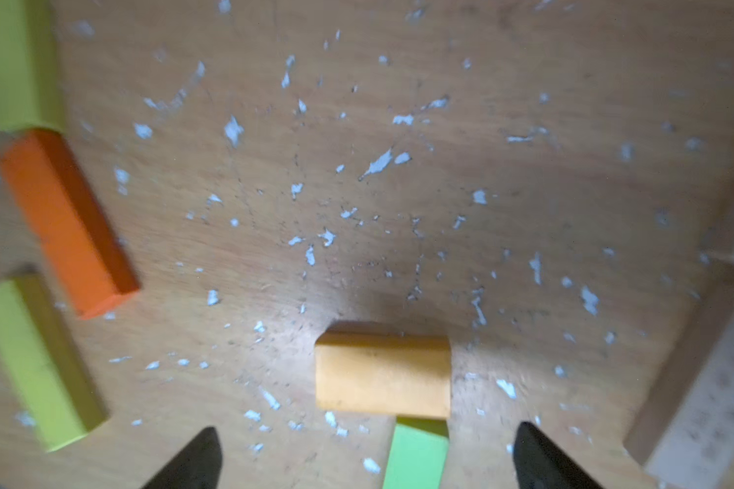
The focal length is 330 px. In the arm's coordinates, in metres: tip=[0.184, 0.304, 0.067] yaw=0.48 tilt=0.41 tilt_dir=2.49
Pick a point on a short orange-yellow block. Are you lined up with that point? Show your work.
Short orange-yellow block: at (382, 374)
Going straight down, the gripper lands at: (382, 371)
Offset right in the picture ≈ 0.000 m
Offset up in the picture ≈ -0.001 m
Picture right, in the arm's axes = (cos(yaw), sin(yaw)) = (cos(0.48), sin(0.48)) = (0.887, 0.462)
Picture up, in the arm's axes = (-sin(yaw), cos(yaw)) = (-0.462, 0.887)
Move = offset right × picture right + offset up × picture up = 0.000 × (0.887, 0.462) + (-0.001) × (-0.462, 0.887) = (0.000, -0.001) m
Target = tip + move = (0.184, 0.304) + (0.000, -0.001) = (0.184, 0.303) m
Length of the move = √(0.000² + (-0.001)²) = 0.001 m
Lined up (within 0.02 m)? 0.001 < 0.02, so yes
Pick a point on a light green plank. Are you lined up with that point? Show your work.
Light green plank: at (411, 484)
Going straight down, the gripper lands at: (382, 371)
Offset right in the picture ≈ 0.013 m
Offset up in the picture ≈ -0.051 m
Picture right, in the arm's axes = (cos(yaw), sin(yaw)) = (cos(0.48), sin(0.48)) = (0.887, 0.462)
Picture up, in the arm's axes = (-sin(yaw), cos(yaw)) = (-0.462, 0.887)
Move = offset right × picture right + offset up × picture up = 0.013 × (0.887, 0.462) + (-0.051) × (-0.462, 0.887) = (0.035, -0.039) m
Target = tip + move = (0.184, 0.304) + (0.035, -0.039) = (0.219, 0.265) m
Length of the move = √(0.035² + (-0.039)²) = 0.052 m
Lined up (within 0.02 m)? 0.052 ≥ 0.02, so no
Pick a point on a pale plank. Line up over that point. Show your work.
Pale plank: at (724, 397)
Going straight down, the gripper lands at: (382, 371)
Offset right in the picture ≈ 0.127 m
Offset up in the picture ≈ 0.000 m
Picture right, in the arm's axes = (cos(yaw), sin(yaw)) = (cos(0.48), sin(0.48)) = (0.887, 0.462)
Picture up, in the arm's axes = (-sin(yaw), cos(yaw)) = (-0.462, 0.887)
Move = offset right × picture right + offset up × picture up = 0.127 × (0.887, 0.462) + 0.000 × (-0.462, 0.887) = (0.113, 0.059) m
Target = tip + move = (0.184, 0.304) + (0.113, 0.059) = (0.297, 0.363) m
Length of the move = √(0.113² + 0.059²) = 0.127 m
Lined up before the move (within 0.02 m)? 0.127 ≥ 0.02, so no
